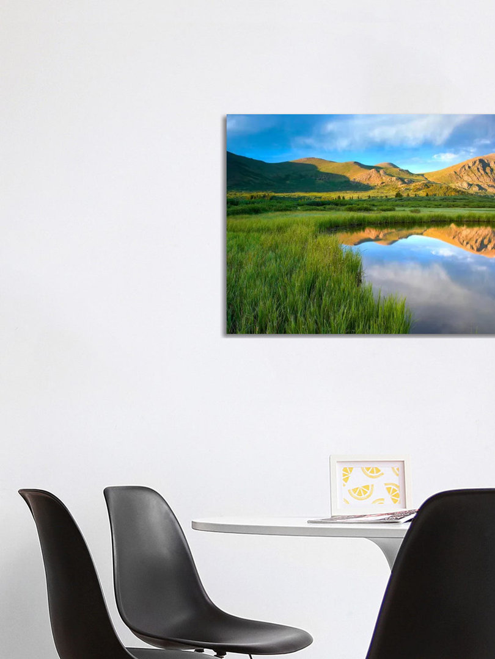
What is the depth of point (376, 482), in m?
2.029
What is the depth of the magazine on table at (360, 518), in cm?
176.8
